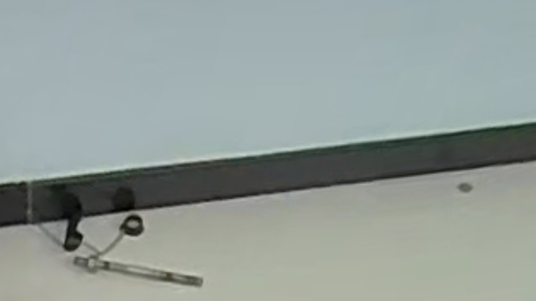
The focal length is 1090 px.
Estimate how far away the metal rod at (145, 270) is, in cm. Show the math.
Opposite edges: (72, 260), (203, 280)
Real size ≈ 11.5 cm
Size in the image = √((203 − 72)² + (280 − 260)²) = 133 px
Distance from the camera = focal length × real size / size in the image = 1090 × 11.5 / 133 = 94.2 cm
